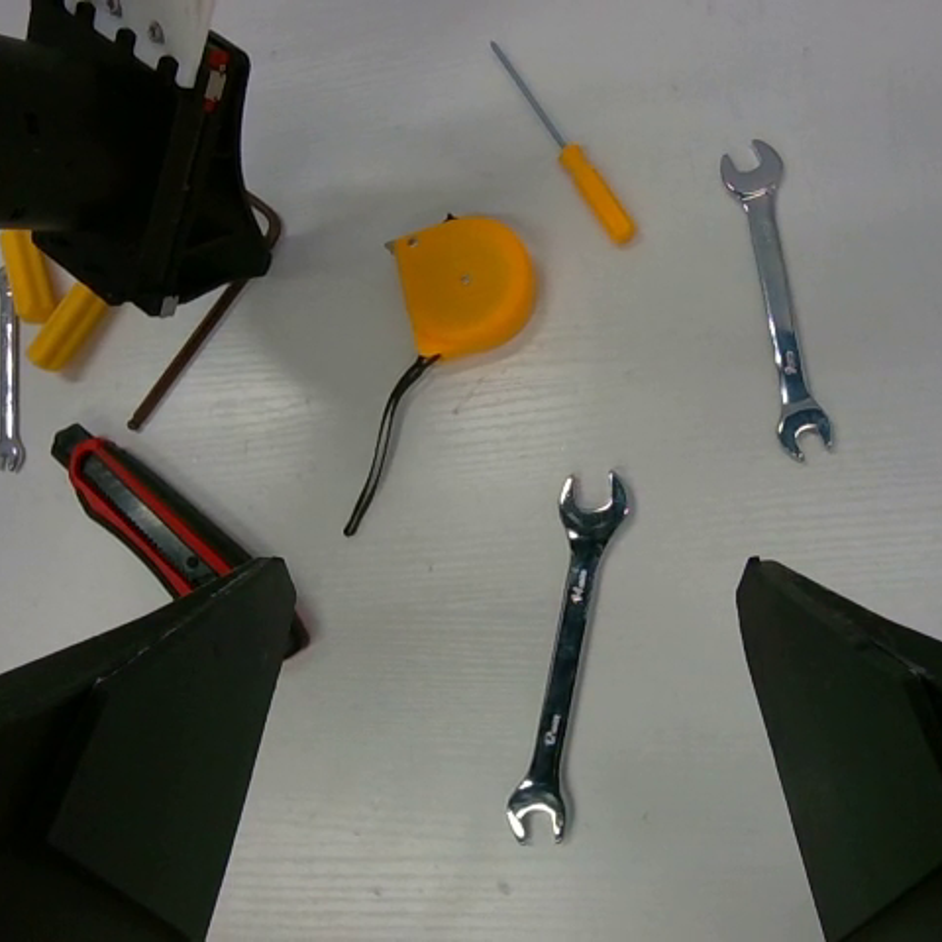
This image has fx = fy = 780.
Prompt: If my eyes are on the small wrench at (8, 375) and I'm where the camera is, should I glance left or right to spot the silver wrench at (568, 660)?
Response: right

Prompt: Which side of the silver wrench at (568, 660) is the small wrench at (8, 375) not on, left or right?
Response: right

